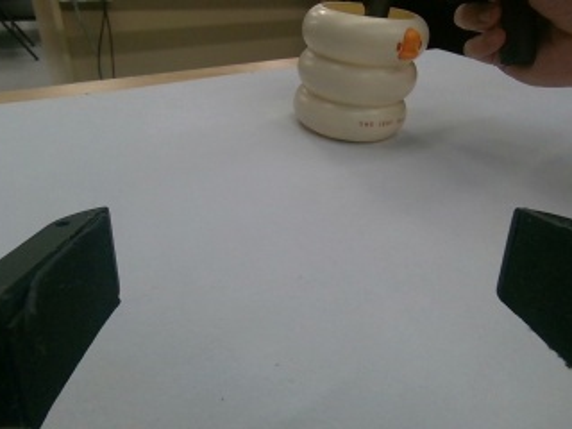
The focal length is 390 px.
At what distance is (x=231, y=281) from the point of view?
7.56 inches

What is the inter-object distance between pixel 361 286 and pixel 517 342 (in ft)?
0.238

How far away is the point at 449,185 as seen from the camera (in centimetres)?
29.5

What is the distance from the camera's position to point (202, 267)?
0.197 meters

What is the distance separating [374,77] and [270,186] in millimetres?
123

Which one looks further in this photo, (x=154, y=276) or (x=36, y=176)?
(x=36, y=176)

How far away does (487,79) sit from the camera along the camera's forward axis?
1.805ft

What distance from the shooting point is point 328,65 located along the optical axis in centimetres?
30.9

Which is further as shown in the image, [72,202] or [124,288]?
[72,202]

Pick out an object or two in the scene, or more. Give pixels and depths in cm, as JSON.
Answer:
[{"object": "cream ribbed cup", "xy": [356, 84], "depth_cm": 30.6}]

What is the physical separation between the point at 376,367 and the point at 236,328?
6.1 cm

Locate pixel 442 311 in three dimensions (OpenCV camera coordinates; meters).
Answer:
(0.075, 0.047, 0.191)

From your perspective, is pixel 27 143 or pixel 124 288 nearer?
pixel 124 288

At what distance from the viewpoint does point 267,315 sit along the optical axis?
17.8 centimetres

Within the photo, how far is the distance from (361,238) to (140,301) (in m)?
0.128

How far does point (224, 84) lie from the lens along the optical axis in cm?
43.3

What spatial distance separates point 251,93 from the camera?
416 mm

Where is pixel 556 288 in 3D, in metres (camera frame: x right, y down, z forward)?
(0.054, 0.015, 0.080)
